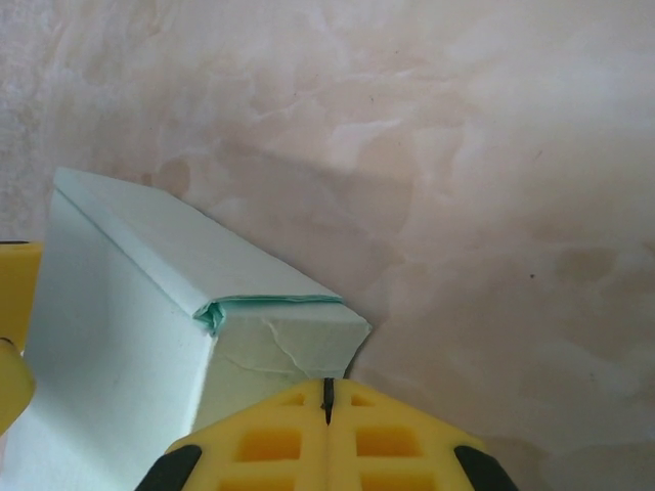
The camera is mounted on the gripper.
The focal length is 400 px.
Point (619,254) — depth?
=> 7.2cm
Please report the distance between the lens and point (367,435).
=> 7.0cm
Report the depth value at point (511,291).
=> 8.3cm
Report the point-to-point distance between point (272,367) and point (618,162).
=> 7.8cm
